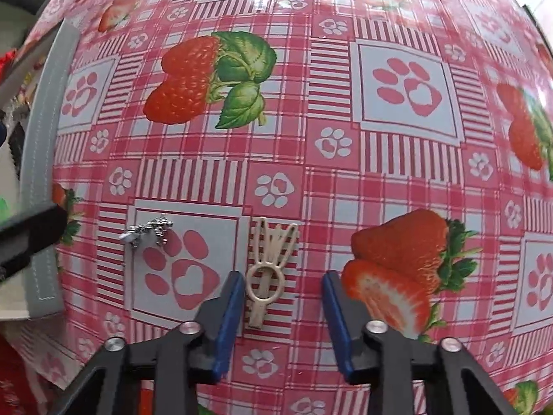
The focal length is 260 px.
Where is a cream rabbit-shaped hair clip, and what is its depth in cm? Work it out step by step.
Location: (268, 273)
Edge pixels: (256, 327), (278, 224)
Span in the image = √((278 - 256)² + (327 - 224)²) = 105 px
Real span ≈ 5.4 cm
Distance = focal length × real span / span in the image = 260 × 5.4 / 105 = 13.4 cm
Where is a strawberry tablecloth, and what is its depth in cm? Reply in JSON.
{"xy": [289, 116], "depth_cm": 13.7}
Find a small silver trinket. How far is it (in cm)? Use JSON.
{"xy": [147, 231], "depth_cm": 13.1}
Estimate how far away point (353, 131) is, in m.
0.14
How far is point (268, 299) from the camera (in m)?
0.12
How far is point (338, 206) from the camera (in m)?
0.13
